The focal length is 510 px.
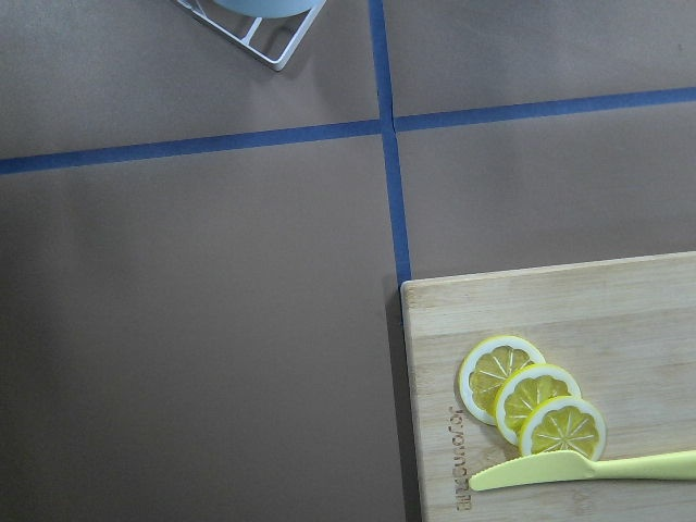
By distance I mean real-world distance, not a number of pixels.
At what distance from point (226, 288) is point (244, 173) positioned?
0.080 metres

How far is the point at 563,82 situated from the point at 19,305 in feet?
1.330

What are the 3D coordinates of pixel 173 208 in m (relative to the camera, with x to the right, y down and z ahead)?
(-0.120, -0.038, 0.346)

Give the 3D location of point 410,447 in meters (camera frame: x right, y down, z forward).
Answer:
(0.043, 0.128, 0.352)

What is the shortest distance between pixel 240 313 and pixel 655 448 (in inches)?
11.74

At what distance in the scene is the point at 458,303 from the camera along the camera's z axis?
0.340m

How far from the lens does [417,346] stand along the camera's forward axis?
0.341m

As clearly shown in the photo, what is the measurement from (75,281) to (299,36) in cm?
22.5

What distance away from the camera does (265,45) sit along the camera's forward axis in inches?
13.49

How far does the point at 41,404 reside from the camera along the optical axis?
347 millimetres

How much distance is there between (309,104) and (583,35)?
196mm

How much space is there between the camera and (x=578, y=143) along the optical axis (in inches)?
13.82

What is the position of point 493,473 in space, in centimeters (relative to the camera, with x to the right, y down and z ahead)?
(9.7, 14.1, 33.9)

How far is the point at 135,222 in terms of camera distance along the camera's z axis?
13.62 inches

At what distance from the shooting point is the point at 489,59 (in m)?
0.349

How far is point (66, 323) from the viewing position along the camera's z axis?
34.6 cm

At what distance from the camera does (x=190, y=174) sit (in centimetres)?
34.6

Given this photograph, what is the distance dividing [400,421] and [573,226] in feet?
0.594
